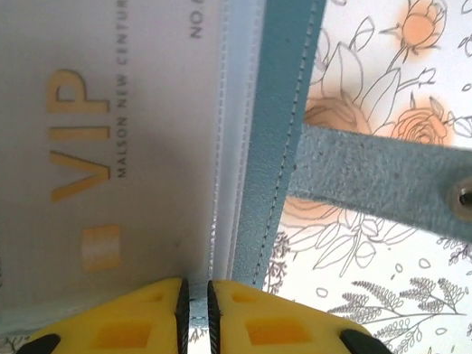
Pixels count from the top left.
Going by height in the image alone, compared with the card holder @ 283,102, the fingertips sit lower.
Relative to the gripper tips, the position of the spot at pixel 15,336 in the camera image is lower.
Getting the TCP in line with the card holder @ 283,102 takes 2.1 cm right and 4.7 cm up.
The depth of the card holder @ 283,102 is 9.1 cm.
